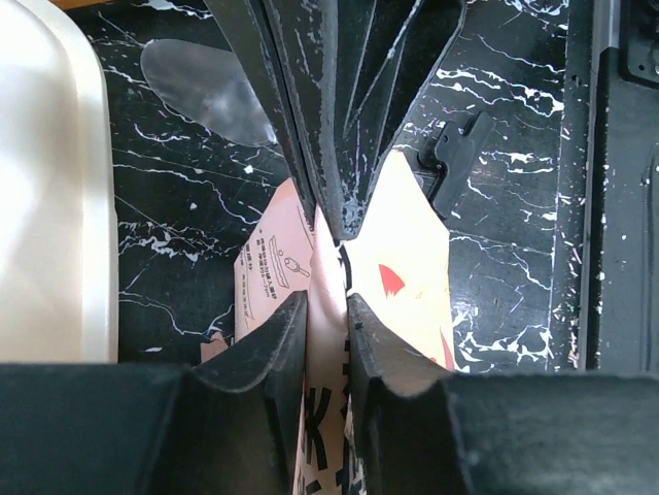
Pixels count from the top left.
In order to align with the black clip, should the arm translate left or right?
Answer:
Right
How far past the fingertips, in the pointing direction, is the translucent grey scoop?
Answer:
21.5 cm
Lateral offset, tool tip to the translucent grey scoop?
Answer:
Left: 10.0 cm
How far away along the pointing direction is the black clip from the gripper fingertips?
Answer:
18.0 cm
